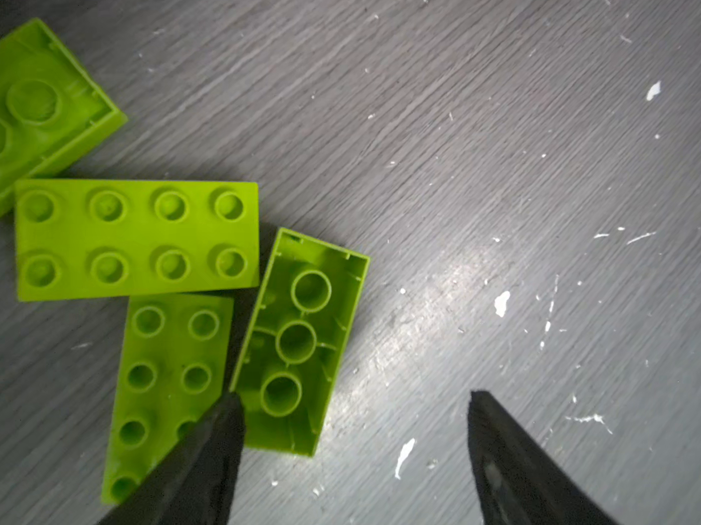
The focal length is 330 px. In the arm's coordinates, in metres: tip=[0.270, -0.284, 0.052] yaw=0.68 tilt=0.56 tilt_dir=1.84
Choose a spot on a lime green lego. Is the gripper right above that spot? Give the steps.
Lime green lego: at (301, 320)
Going straight down, the gripper lands at: (337, 395)
Gap right in the picture ≈ -0.010 m
Gap up in the picture ≈ 0.022 m
Picture right, in the arm's axes = (cos(yaw), sin(yaw)) = (cos(0.68), sin(0.68)) = (0.778, 0.629)
Picture up, in the arm's axes = (-sin(yaw), cos(yaw)) = (-0.629, 0.778)
Move = gap right × picture right + gap up × picture up = -0.010 × (0.778, 0.629) + 0.022 × (-0.629, 0.778) = (-0.022, 0.011) m
Goal = tip + move = (0.270, -0.284) + (-0.022, 0.011) = (0.248, -0.273) m
Length of the move = √((-0.022)² + 0.011²) = 0.025 m
Lined up (within 0.02 m)? 0.025 ≥ 0.02, so no
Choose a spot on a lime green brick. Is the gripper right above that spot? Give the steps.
Lime green brick: at (108, 237)
Going straight down, the gripper lands at: (337, 395)
Gap right in the picture ≈ -0.066 m
Gap up in the picture ≈ 0.047 m
Picture right, in the arm's axes = (cos(yaw), sin(yaw)) = (cos(0.68), sin(0.68)) = (0.778, 0.629)
Picture up, in the arm's axes = (-sin(yaw), cos(yaw)) = (-0.629, 0.778)
Move = gap right × picture right + gap up × picture up = -0.066 × (0.778, 0.629) + 0.047 × (-0.629, 0.778) = (-0.081, -0.005) m
Goal = tip + move = (0.270, -0.284) + (-0.081, -0.005) = (0.189, -0.289) m
Length of the move = √((-0.081)² + (-0.005)²) = 0.081 m
Lined up (within 0.02 m)? 0.081 ≥ 0.02, so no
